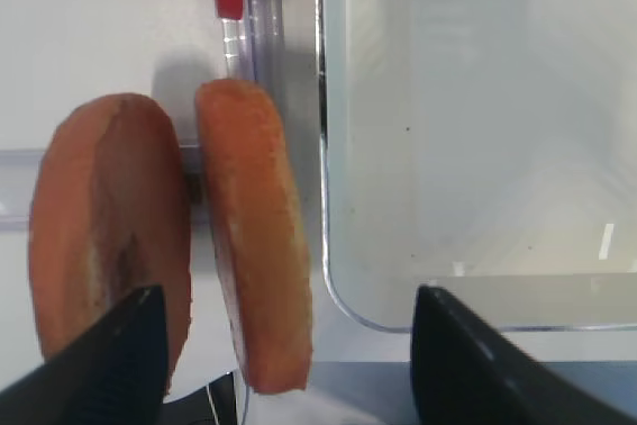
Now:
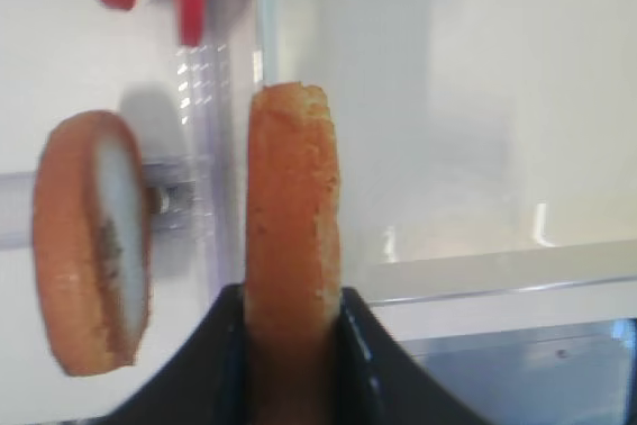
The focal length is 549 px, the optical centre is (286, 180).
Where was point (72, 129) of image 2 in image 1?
[82, 123]
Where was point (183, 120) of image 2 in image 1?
hidden
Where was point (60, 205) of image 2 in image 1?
[60, 222]
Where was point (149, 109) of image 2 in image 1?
[188, 83]
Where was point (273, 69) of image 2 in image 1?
[335, 40]
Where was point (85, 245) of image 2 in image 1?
[91, 271]
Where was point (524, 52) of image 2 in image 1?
out of view
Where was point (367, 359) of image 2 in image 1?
on the gripper
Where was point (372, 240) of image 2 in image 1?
[441, 244]
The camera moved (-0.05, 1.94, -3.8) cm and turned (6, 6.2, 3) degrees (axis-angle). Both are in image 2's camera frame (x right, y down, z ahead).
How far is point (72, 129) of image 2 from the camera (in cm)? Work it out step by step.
Match in image 1: (82, 123)
Lens distortion: small
Corrected for the turn = (82, 123) rotated by (-6, -6.2, -3) degrees = (11, 192)
Shift in y = 192 - 129 = 63 px
Pixels from centre = 192 - 180 = 12 px
Depth = (focal length × move down - pixels from centre × move ahead) / shift = (549 × 1.94 - 12 × (-3.8)) / 63 = (1065.06 - (-45.6)) / 63 = 1110.66 / 63 = 17.6 cm
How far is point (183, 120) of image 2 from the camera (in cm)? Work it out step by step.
Match in image 1: hidden, so can't triangulate
Estimated depth ≈ 24.9 cm
